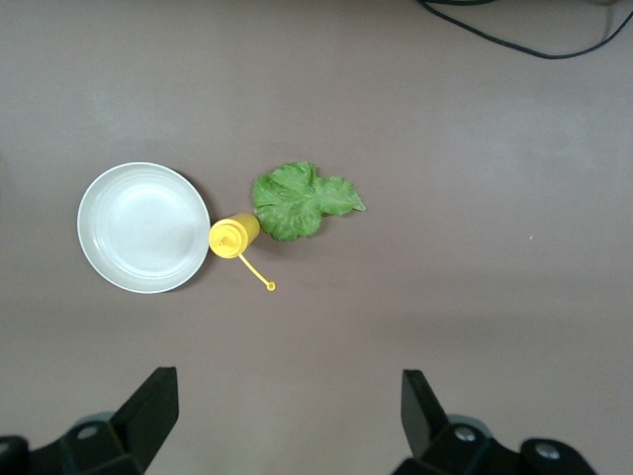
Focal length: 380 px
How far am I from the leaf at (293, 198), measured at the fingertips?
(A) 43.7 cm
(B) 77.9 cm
A

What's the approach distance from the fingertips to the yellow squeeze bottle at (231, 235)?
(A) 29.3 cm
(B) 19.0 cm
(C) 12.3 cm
A

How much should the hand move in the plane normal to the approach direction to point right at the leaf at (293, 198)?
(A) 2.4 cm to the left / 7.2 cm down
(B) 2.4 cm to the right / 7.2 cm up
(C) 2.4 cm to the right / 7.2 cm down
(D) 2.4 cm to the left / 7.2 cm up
D

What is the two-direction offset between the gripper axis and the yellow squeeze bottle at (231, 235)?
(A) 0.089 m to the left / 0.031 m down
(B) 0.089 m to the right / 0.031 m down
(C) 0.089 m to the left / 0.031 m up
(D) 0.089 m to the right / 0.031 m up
C

